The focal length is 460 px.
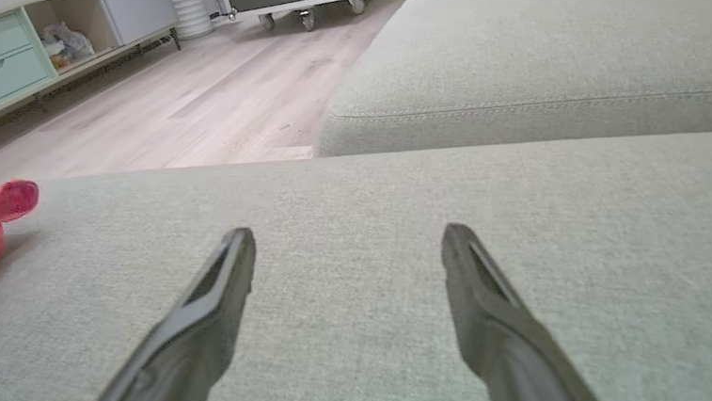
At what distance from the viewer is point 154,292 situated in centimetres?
22.5

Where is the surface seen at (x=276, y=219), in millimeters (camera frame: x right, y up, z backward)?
(-46, -11, -266)

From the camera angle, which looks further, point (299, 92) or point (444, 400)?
point (299, 92)

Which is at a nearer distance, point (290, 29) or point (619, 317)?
point (619, 317)

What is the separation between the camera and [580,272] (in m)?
0.186

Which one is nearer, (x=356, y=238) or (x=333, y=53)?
(x=356, y=238)

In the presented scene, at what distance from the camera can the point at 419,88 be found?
0.507m

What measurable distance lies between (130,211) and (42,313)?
104 millimetres

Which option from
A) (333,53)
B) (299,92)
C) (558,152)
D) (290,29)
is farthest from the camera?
(290,29)

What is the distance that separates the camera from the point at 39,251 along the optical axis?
286 millimetres

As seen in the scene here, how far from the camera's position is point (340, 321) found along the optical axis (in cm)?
18.4

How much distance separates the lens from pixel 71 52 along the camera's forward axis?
91.58 inches

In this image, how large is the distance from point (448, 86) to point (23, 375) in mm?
435

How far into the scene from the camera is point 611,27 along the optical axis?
50.3 cm

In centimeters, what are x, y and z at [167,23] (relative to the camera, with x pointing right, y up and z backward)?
(-110.6, 104.2, -269.0)

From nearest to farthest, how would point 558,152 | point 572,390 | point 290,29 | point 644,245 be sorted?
point 572,390 → point 644,245 → point 558,152 → point 290,29

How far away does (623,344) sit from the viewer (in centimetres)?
15.4

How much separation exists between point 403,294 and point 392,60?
437 millimetres

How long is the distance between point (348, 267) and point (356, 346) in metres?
0.047

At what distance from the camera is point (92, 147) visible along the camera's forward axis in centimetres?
164.3

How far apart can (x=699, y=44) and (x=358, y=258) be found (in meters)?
0.438

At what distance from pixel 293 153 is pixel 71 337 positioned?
3.451 ft

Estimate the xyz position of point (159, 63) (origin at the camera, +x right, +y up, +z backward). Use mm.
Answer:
(-1129, 786, -2628)
